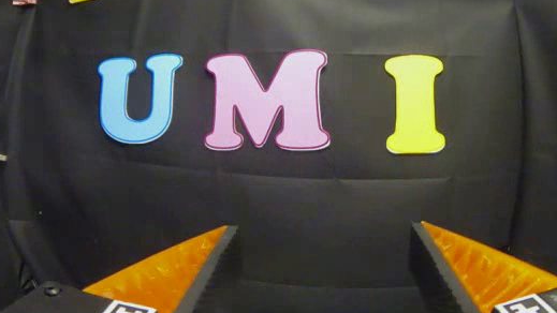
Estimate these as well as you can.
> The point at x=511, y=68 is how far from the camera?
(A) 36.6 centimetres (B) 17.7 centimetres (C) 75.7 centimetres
C
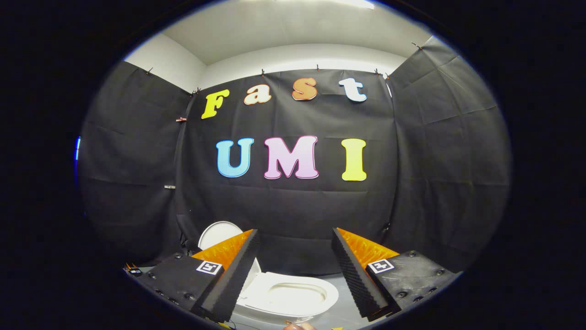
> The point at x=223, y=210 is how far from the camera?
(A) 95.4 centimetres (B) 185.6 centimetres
A
